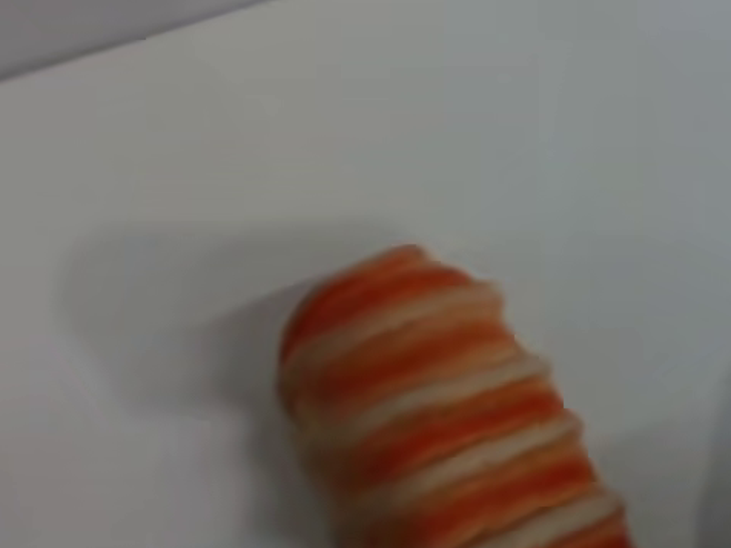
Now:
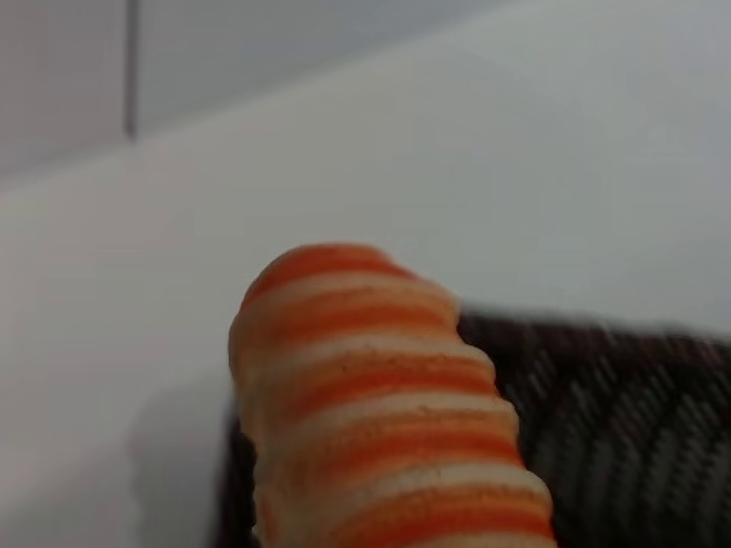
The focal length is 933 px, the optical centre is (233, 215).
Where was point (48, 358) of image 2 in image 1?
[469, 203]
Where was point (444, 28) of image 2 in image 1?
out of view
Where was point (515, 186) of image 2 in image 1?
out of view
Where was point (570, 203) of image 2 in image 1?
out of view
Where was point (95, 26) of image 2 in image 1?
out of view
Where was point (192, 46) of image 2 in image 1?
out of view
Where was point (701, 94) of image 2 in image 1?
out of view
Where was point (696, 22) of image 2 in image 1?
out of view
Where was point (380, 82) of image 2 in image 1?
out of view
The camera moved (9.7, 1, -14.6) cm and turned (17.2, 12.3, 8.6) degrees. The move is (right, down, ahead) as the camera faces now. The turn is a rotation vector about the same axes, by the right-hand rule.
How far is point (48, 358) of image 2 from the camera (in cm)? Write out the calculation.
In image 1: (469, 203)
Lens distortion: small
Without the rotation = (469, 203) rotated by (-17.2, -12.3, -8.6) degrees = (285, 466)
Disparity in x = 285 - 48 = 237 px
Pixels from centre = 285 - 233 = 52 px
Depth = (focal length · move right - pixels from centre · move ahead) / disparity = (933 · 9.7 - 52 · (-14.6)) / 237 = (9050.1 - (-759.2)) / 237 = 9809.3 / 237 = 41.4 cm
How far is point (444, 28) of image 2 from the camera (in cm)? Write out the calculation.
In image 1: out of view, so can't triangulate
Depth by eye ≈ 60.4 cm
